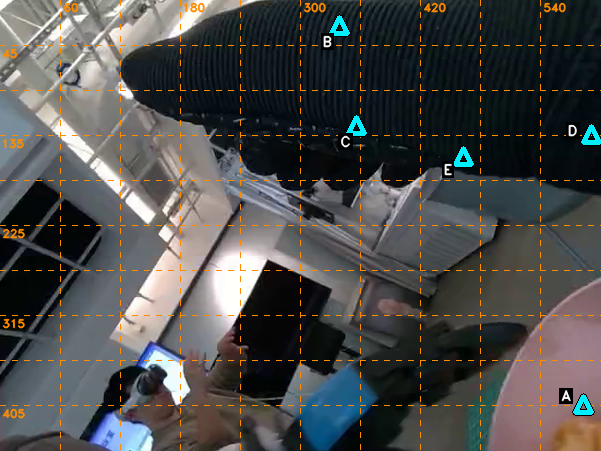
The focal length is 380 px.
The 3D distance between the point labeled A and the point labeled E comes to 12 in.
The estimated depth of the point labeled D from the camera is 3 in.
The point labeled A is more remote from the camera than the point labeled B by 8 in.
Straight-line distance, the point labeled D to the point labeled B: 2 in.
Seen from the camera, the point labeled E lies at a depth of 3 in.
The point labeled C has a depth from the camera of 3 in.
